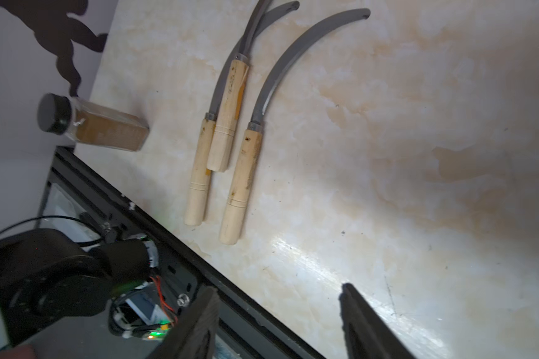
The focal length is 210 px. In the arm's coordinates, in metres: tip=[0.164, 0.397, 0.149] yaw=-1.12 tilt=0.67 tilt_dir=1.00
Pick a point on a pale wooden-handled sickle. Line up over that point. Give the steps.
Pale wooden-handled sickle: pixel (240, 190)
Where the gripper would land: (330, 245)
Gap right in the image ~ -0.098 m
Gap up in the image ~ 0.054 m
Image right, in the arm's axes = (cos(yaw), sin(yaw)) = (cos(-1.12), sin(-1.12)) = (0.436, -0.900)
Image up, in the arm's axes = (-sin(yaw), cos(yaw)) = (0.900, 0.436)
Move = gap right * image right + gap up * image up = -0.098 * (0.436, -0.900) + 0.054 * (0.900, 0.436) = (0.006, 0.112) m
Target = tip + move = (0.164, 0.397) + (0.006, 0.112) = (0.170, 0.509) m
Length of the move = sqrt(0.006**2 + 0.112**2) = 0.112 m
Lined up to begin with (within 0.02 m)? 0.112 >= 0.02, so no
